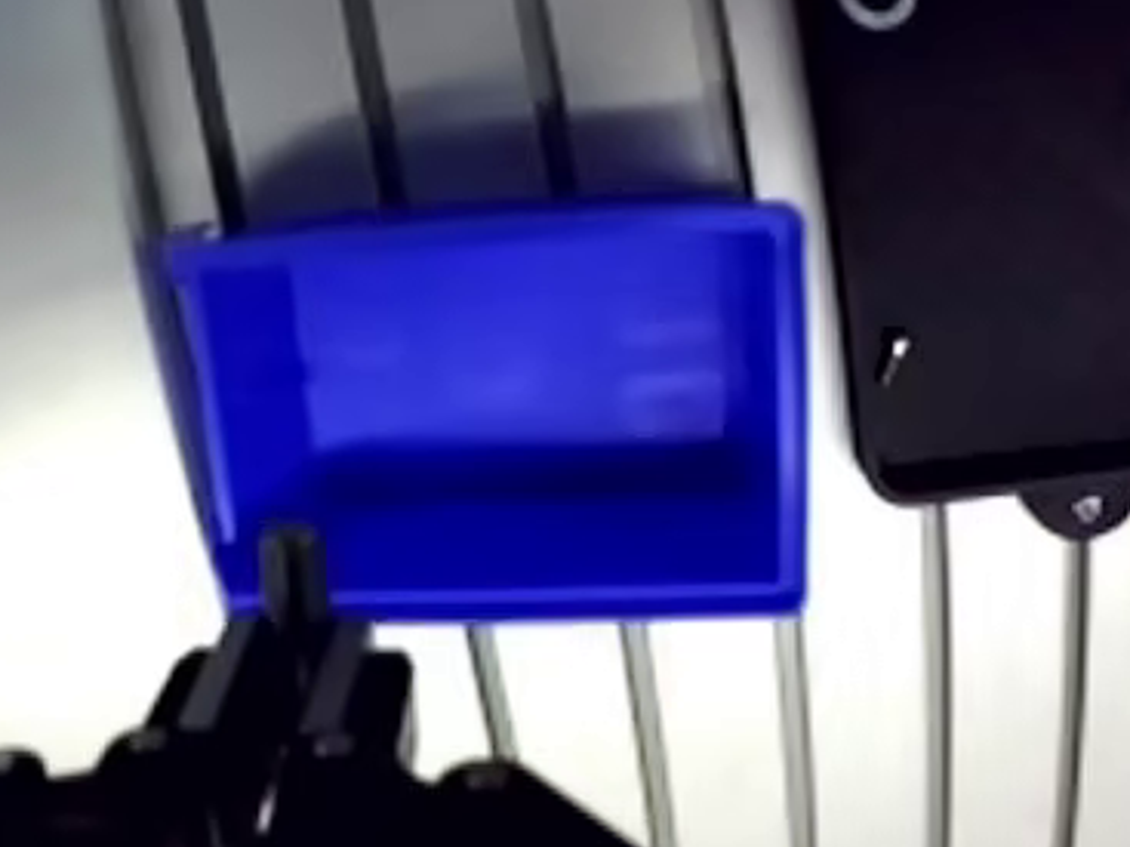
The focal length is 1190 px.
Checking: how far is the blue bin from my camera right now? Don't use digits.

thirty-five centimetres

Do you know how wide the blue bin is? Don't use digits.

ten centimetres

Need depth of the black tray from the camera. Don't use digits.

thirty-one centimetres

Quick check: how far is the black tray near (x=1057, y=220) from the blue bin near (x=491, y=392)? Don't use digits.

eighteen centimetres

